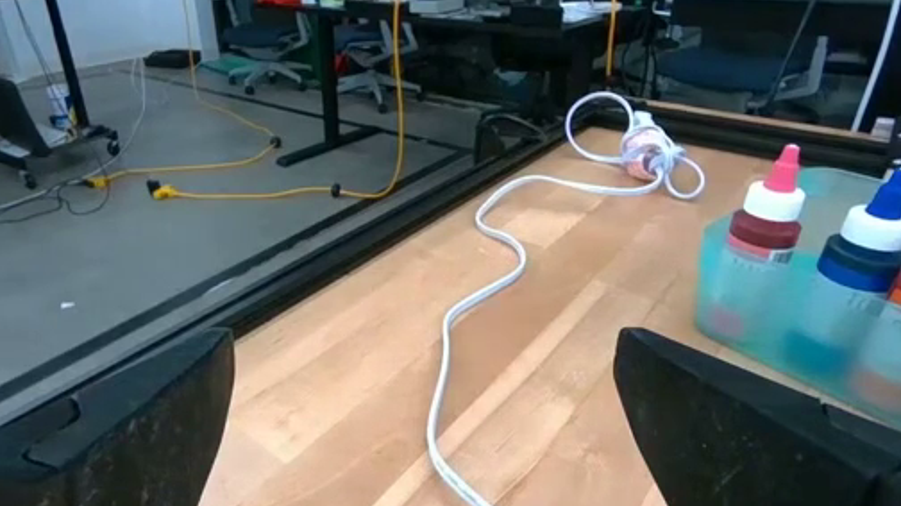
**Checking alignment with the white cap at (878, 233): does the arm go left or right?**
Relative to my fingers, the white cap at (878, 233) is on my right.

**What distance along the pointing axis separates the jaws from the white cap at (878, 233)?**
Along the gripper's pointing direction, the white cap at (878, 233) lies ahead of the fingertips by 18.1 cm.

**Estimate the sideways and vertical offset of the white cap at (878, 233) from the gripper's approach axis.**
The sideways and vertical offset from the gripper's axis to the white cap at (878, 233) is 24.3 cm to the right and 3.2 cm down.

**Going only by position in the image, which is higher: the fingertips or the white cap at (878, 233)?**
The white cap at (878, 233) is higher in the image.

